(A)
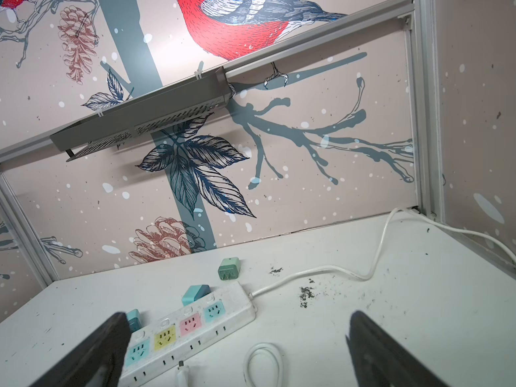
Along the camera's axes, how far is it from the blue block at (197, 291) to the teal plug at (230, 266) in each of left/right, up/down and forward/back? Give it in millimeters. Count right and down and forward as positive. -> (64, -31, 51)
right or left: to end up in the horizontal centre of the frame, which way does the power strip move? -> right
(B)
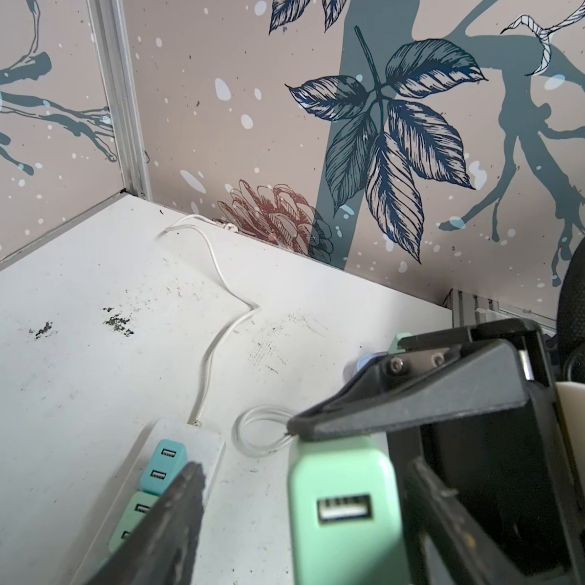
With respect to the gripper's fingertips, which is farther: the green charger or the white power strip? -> white power strip
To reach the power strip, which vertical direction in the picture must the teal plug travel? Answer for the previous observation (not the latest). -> down
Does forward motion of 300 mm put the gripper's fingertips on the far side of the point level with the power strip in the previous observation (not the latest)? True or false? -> true
